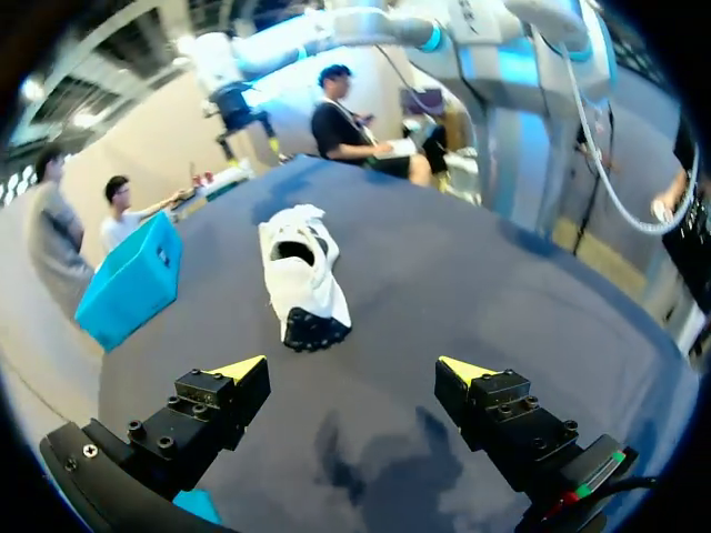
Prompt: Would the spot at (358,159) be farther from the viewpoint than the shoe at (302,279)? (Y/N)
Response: Y.

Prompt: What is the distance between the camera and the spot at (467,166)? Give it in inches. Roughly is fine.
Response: Approximately 55 inches.

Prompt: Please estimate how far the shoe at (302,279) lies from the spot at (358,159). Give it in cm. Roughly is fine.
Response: The distance is about 134 centimeters.

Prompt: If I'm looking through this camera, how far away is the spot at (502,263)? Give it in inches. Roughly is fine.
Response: 12 inches, roughly.

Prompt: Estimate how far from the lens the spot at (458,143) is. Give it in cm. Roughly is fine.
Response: 238 centimeters from the camera.

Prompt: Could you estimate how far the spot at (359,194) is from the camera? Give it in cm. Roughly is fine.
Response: Around 57 centimeters.

